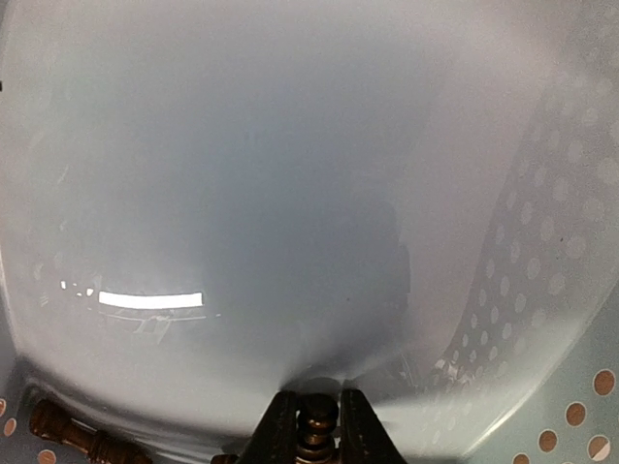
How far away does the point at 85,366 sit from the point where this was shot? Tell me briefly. From where the picture was taken, the point at 85,366 is about 86mm away.
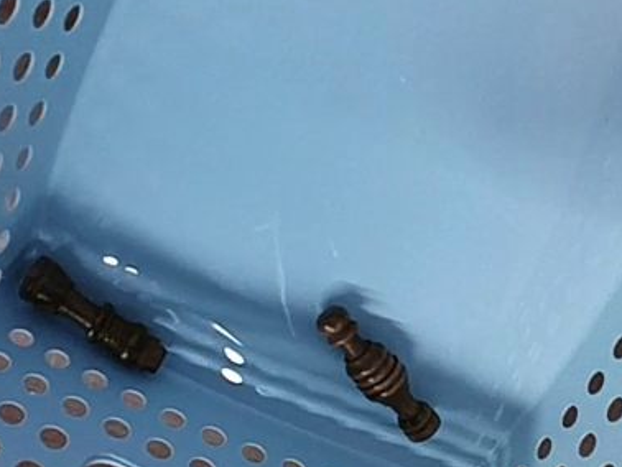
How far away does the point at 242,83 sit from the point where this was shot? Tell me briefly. From where the picture was taken, the point at 242,83 is about 164mm away.
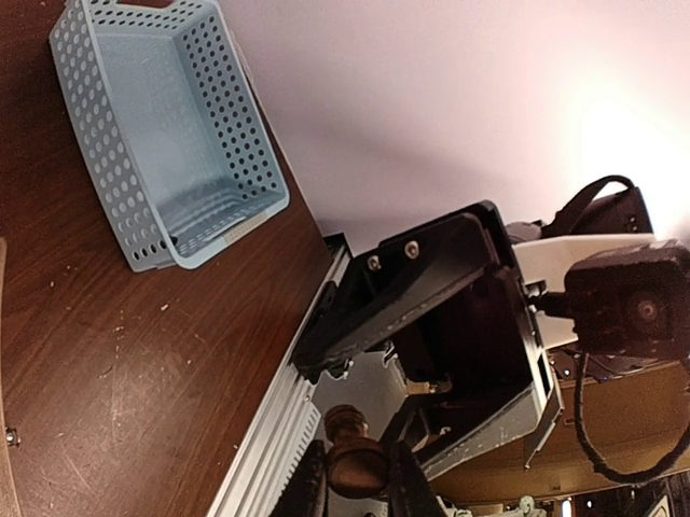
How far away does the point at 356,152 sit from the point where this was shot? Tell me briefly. From where the picture was taken, the point at 356,152 is about 642mm away.
